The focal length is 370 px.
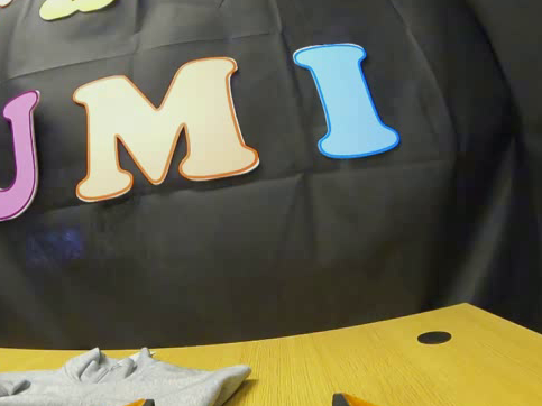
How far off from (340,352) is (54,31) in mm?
1061

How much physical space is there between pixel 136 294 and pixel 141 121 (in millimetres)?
401

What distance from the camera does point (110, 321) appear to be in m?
0.643

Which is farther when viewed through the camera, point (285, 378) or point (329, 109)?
point (329, 109)

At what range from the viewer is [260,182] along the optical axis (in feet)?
2.238

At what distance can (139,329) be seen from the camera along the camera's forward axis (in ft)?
2.114

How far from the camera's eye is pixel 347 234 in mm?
670

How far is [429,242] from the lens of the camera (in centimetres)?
67.2

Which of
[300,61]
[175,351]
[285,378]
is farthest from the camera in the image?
[300,61]

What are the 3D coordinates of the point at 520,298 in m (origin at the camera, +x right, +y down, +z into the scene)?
(0.607, 0.236, 0.683)

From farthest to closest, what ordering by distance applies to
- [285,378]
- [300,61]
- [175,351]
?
[300,61]
[175,351]
[285,378]

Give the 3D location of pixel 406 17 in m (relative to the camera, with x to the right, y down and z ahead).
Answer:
(0.351, -0.545, 0.755)

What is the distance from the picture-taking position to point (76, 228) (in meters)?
0.657

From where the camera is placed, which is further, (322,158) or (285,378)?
(322,158)

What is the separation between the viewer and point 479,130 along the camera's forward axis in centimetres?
71.3

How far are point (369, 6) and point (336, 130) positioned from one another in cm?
43.0

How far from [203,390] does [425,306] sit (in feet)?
1.648

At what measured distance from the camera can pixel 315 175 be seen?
68.5 cm

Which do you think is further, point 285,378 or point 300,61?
point 300,61

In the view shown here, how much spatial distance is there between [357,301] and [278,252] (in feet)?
0.615

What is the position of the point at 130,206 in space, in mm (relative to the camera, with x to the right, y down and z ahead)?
(-277, 5, 676)

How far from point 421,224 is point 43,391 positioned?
30.12 inches

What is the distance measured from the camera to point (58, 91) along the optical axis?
692 mm
